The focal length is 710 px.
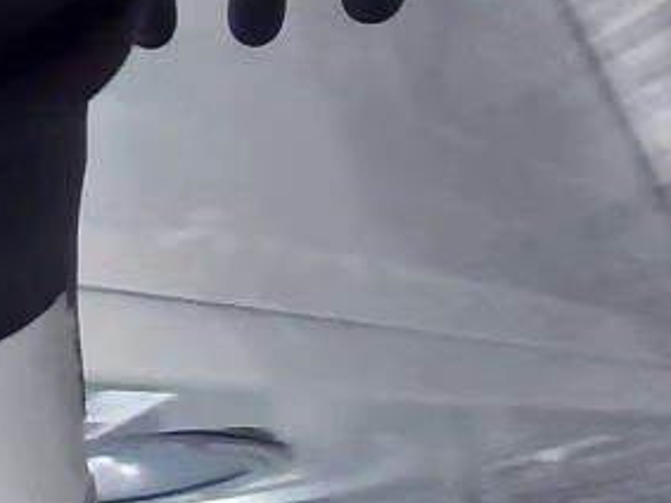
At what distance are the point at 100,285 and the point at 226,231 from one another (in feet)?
0.234

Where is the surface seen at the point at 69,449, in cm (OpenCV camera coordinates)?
(-3.5, 2.7, 9.4)

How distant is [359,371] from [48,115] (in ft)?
0.965

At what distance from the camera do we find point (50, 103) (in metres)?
0.062

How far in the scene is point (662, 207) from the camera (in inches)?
26.47

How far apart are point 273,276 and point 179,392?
0.236 ft

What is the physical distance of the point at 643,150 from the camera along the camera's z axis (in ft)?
2.258

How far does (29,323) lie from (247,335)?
23.2cm

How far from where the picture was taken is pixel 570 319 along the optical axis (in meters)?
0.502

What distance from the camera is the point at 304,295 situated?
337 mm

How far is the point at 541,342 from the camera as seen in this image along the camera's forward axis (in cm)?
46.8

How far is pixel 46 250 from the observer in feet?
0.244

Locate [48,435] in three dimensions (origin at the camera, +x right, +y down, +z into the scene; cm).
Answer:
(-3.6, 2.3, 8.8)

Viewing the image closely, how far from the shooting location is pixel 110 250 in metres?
0.270

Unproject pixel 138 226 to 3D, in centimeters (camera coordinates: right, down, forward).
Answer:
(-7.9, -0.9, 28.4)

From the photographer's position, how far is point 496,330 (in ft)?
1.436
